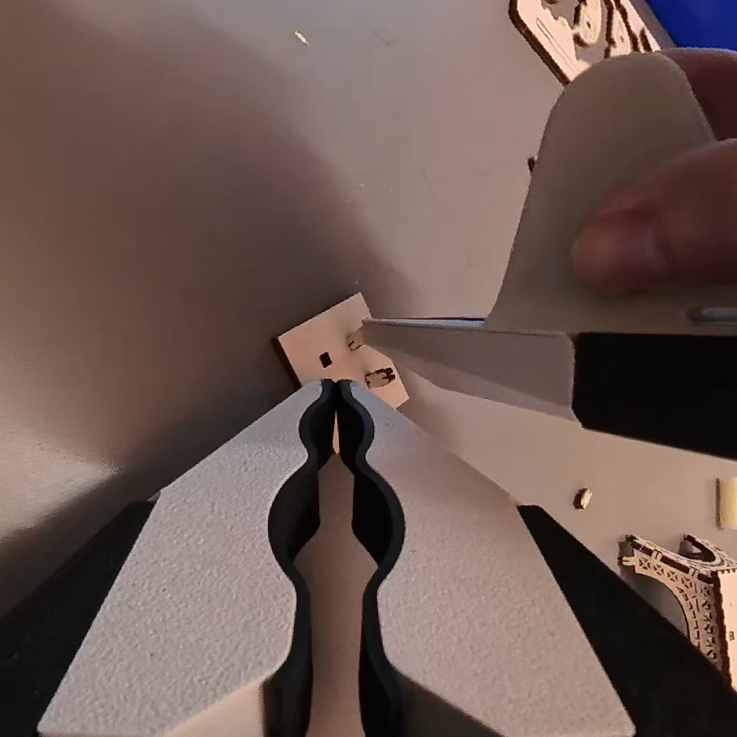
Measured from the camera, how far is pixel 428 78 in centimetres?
21.8

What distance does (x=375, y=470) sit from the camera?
101mm

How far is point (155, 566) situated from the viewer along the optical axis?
80mm

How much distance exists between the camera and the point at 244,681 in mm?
64

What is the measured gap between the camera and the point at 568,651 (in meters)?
0.071

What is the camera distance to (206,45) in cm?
15.7
